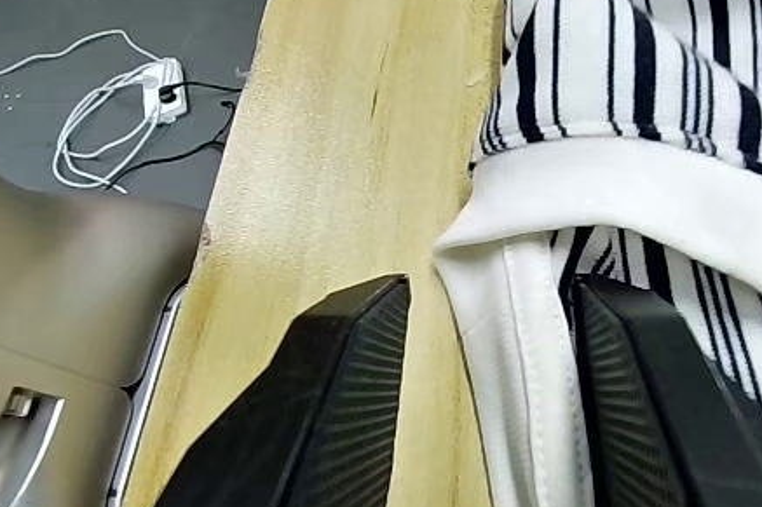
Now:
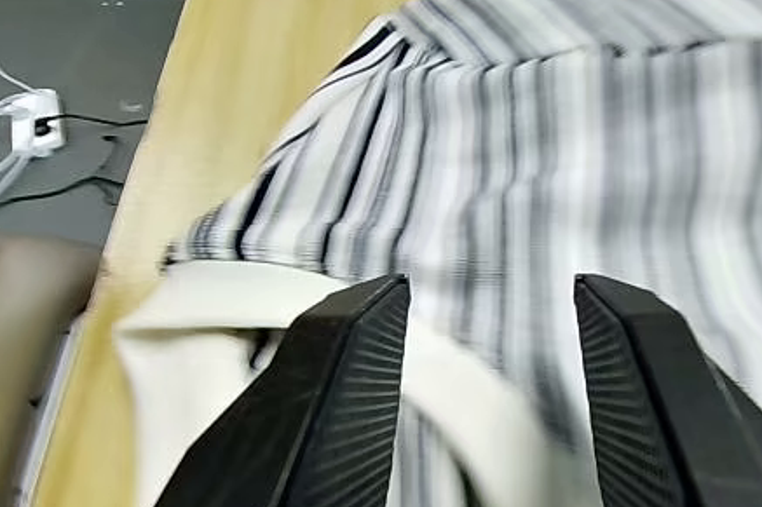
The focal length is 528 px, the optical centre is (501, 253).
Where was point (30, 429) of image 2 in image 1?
[126, 419]
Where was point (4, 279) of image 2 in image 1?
[96, 245]
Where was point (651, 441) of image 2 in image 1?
on the gripper
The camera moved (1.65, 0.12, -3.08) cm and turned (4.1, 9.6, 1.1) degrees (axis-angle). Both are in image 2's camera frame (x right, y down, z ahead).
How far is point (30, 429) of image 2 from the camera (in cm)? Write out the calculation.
In image 1: (126, 419)
Lens distortion: small
Corrected for the turn = (126, 419) rotated by (-4.1, -9.6, -1.1) degrees = (-37, 501)
Parallax in y = 501 - 429 = 72 px
Pixels from centre = 501 - 253 = 248 px
Depth = (focal length * move down - pixels from centre * move ahead) / parallax = (528 * 0.12 - 248 * (-3.08)) / 72 = (63.36 - (-763.84)) / 72 = 827.2 / 72 = 11.5 cm
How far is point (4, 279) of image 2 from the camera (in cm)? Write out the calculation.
In image 1: (96, 245)
Lens distortion: small
Corrected for the turn = (96, 245) rotated by (-4.1, -9.6, -1.1) degrees = (-68, 295)
Parallax in x = -68 - 4 = -72 px
Pixels from centre = -68 - 501 = -569 px
Depth = (focal length * move right - pixels from centre * move ahead) / parallax = (528 * 1.65 - (-569) * (-3.08)) / (-72) = (871.2 - 1752.52) / (-72) = -881.32 / (-72) = 12.2 cm
